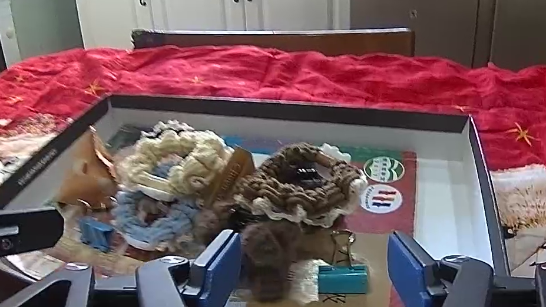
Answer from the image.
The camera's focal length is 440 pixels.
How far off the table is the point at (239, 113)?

0.9 in

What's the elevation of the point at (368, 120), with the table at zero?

1.0 in

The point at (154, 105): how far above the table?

1.0 in

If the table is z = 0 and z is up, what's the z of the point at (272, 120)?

0.8 in

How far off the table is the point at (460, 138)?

0.7 in

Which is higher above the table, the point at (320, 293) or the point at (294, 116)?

the point at (294, 116)

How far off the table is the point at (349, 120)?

0.9 in

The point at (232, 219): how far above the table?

1.5 in

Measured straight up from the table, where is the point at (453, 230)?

0.0 in

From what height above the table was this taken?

7.4 in

